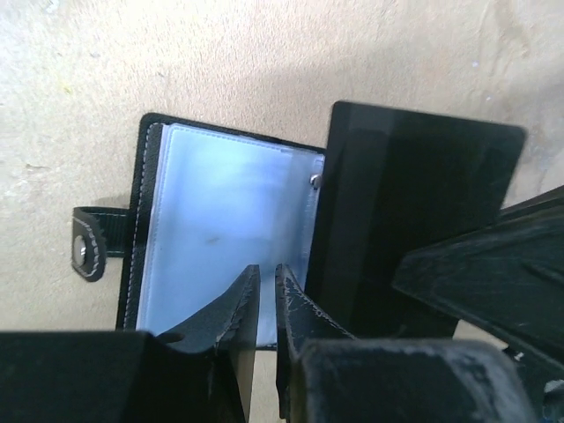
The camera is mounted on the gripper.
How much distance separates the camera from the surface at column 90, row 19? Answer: 0.13 m
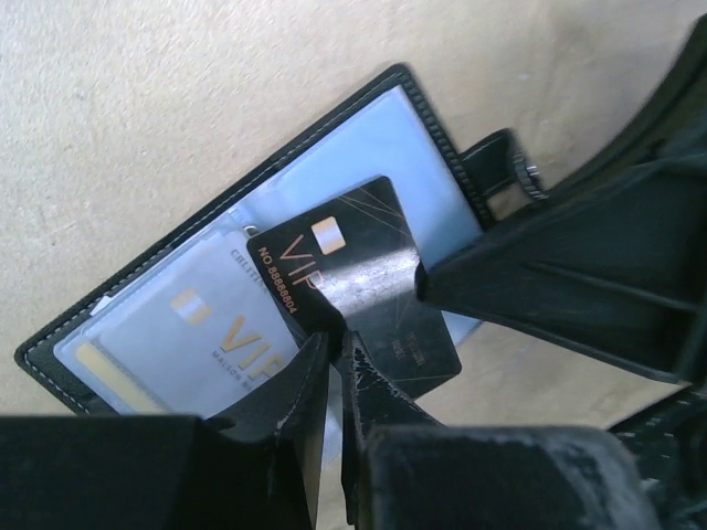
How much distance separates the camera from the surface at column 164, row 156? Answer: 0.14 m
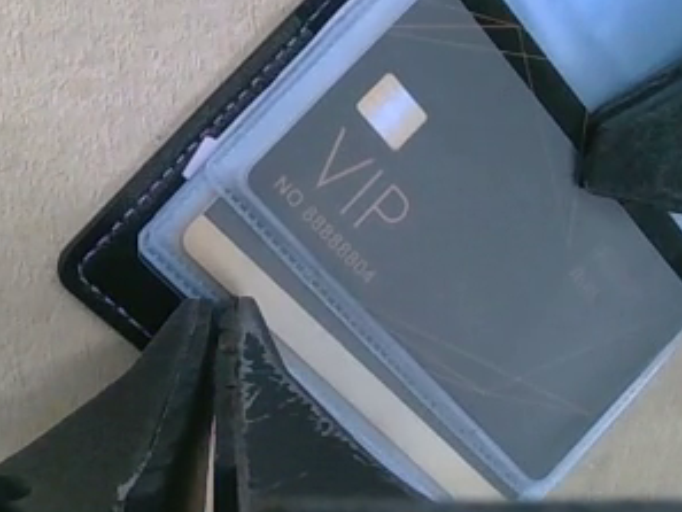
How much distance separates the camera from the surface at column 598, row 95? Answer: 0.17 m
